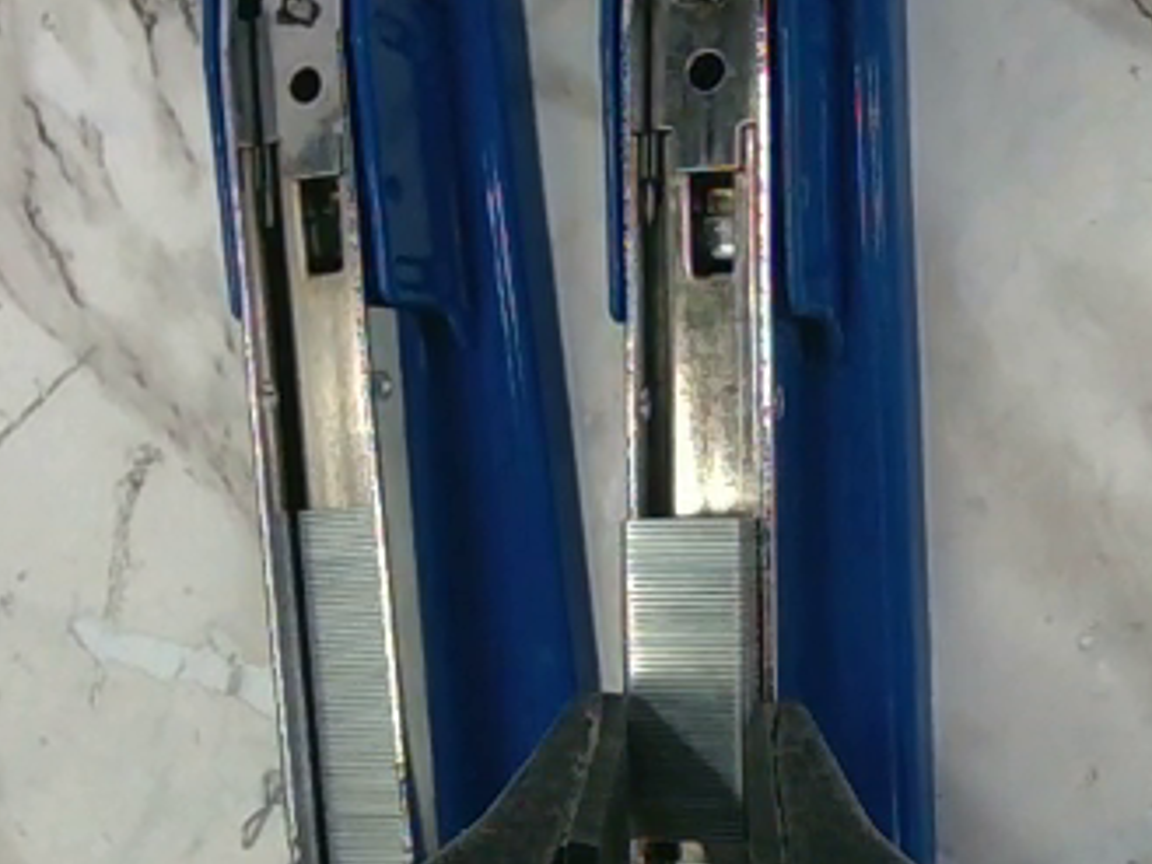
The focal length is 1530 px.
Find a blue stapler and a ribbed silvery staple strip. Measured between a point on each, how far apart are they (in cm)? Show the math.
Blue stapler: pixel (362, 1), depth ~ 16.4 cm
Ribbed silvery staple strip: pixel (341, 578), depth ~ 17.1 cm
Difference across the image ~ 6.3 cm
Depth difference = 17.1 - 16.4 = 0.7 cm
Straight-line distance = sqrt(difference across the image**2 + depth difference**2) = sqrt(6.3**2 + 0.7**2) = 6.3 cm
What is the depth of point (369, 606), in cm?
16.9
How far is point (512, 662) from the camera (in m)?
0.183
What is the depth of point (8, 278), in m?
0.212
